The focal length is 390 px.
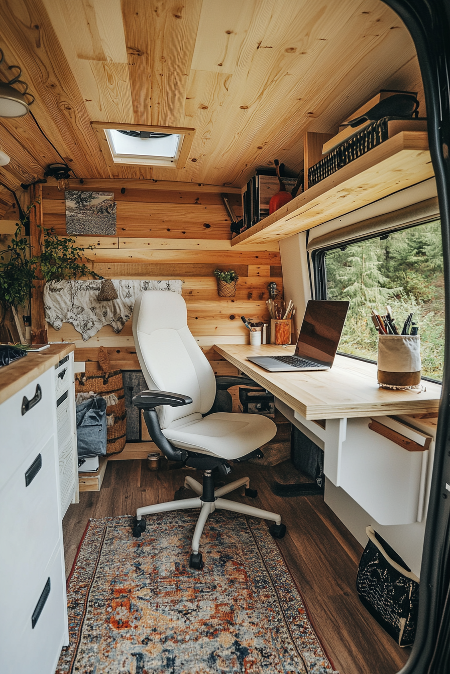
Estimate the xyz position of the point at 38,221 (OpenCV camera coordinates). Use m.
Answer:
(-1.36, -0.84, 2.84)

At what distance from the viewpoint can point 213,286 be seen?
3.11m

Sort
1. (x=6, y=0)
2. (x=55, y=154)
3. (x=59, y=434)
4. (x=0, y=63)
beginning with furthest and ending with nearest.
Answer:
(x=55, y=154) → (x=59, y=434) → (x=0, y=63) → (x=6, y=0)

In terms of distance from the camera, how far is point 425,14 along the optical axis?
980 mm

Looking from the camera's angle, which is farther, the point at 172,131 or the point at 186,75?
the point at 172,131

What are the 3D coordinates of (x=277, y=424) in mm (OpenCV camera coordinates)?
(403, 673, 2986)

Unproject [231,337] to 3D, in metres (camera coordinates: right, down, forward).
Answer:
(0.05, 0.00, 3.15)

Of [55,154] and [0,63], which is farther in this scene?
[55,154]

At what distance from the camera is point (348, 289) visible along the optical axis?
94.5 inches

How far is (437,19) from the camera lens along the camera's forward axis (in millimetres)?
975

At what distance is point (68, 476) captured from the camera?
2109mm

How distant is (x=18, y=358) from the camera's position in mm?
1333

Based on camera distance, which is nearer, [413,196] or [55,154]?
[413,196]

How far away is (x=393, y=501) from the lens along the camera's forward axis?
4.33 ft

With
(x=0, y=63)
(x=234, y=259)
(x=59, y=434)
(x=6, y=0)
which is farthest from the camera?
(x=234, y=259)

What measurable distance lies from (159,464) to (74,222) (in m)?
1.90

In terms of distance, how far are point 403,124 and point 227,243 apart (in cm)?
204

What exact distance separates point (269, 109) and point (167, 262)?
145 centimetres

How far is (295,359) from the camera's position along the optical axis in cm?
215

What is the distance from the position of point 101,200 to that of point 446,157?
97.9 inches

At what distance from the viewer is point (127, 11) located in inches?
48.6

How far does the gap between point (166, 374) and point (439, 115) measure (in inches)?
64.2

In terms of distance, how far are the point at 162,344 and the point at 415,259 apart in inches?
53.3
